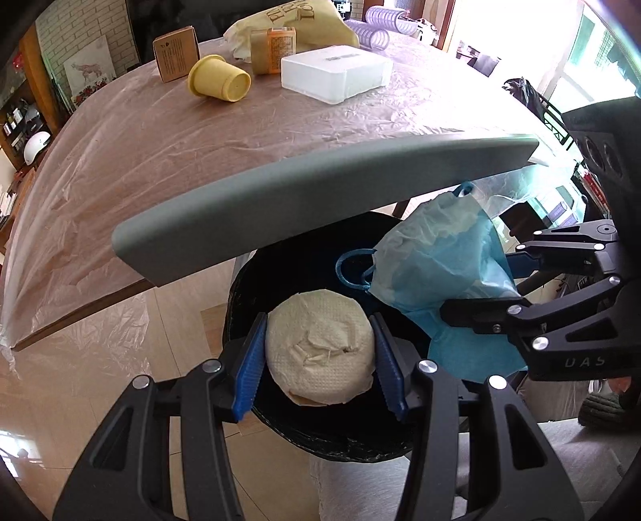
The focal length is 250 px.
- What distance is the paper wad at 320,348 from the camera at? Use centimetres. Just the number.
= 9.2
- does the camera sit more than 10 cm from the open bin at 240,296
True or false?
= True
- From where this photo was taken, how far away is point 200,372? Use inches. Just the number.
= 2.7
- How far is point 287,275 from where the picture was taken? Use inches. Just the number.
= 8.7
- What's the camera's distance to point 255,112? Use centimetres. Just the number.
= 12.8
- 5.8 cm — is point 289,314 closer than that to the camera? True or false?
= False
